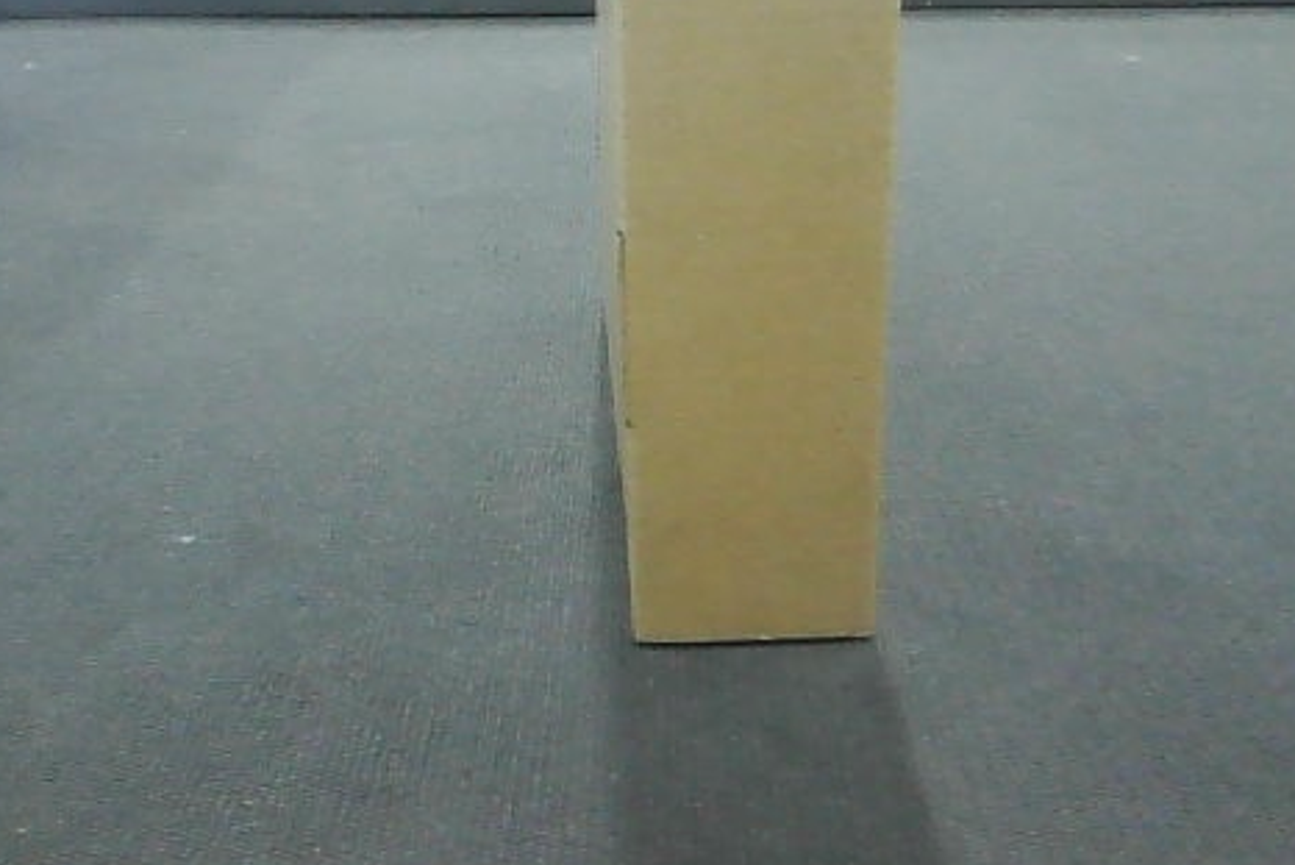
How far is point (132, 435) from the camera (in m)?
0.433
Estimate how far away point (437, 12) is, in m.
1.055
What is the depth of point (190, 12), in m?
1.060
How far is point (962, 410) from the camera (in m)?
0.428
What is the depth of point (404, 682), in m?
0.309
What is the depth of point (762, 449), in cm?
28.9
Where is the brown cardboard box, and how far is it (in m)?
(751, 18), 0.256 m
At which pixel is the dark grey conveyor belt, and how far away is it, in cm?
(173, 468), 40.7 cm
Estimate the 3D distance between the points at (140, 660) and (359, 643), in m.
0.051
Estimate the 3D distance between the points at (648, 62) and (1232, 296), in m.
0.343
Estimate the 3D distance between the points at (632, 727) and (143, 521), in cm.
16.6
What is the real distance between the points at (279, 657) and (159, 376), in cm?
18.7
